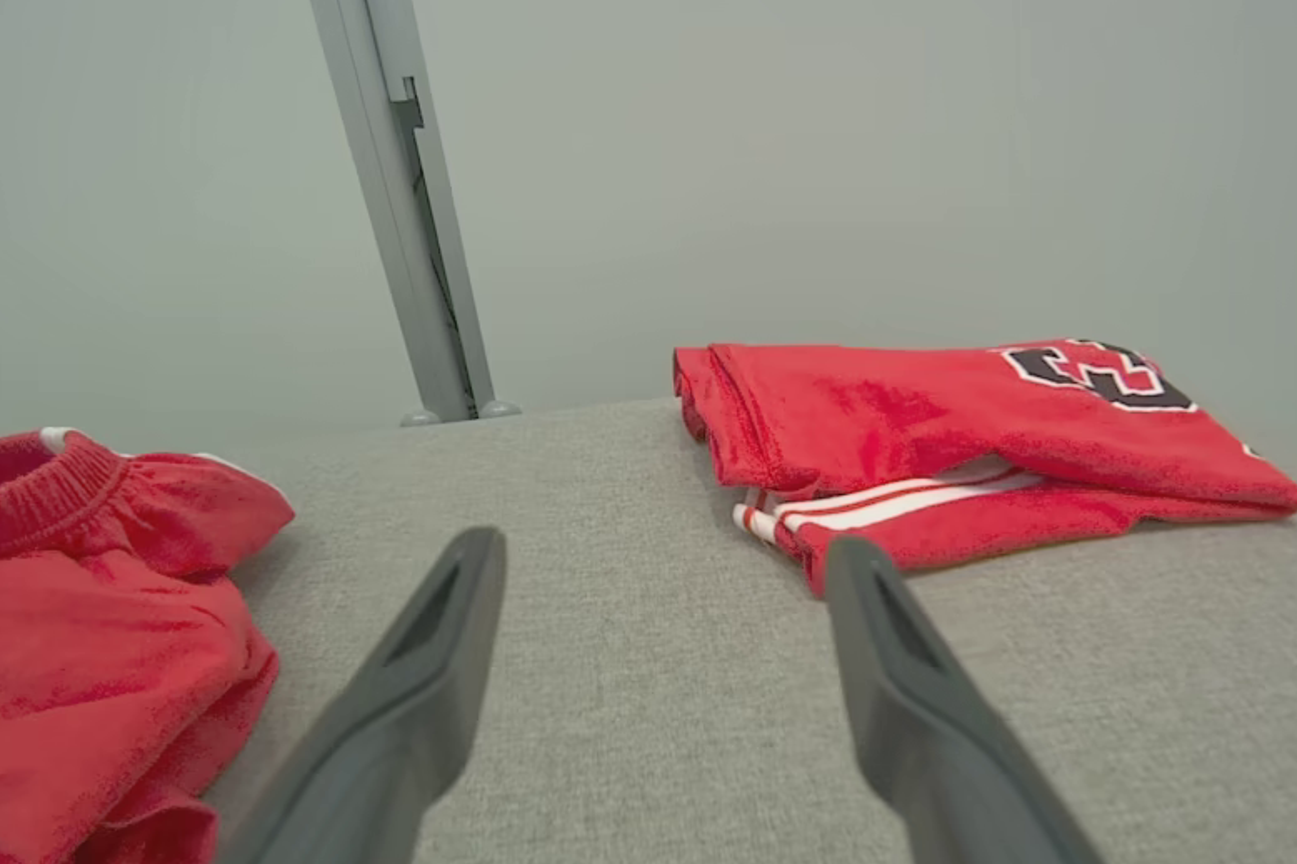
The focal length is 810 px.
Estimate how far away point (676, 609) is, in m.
0.262
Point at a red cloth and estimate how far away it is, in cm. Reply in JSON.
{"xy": [964, 456], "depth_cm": 28.5}
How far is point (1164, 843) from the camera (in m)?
0.184
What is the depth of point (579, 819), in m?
0.199
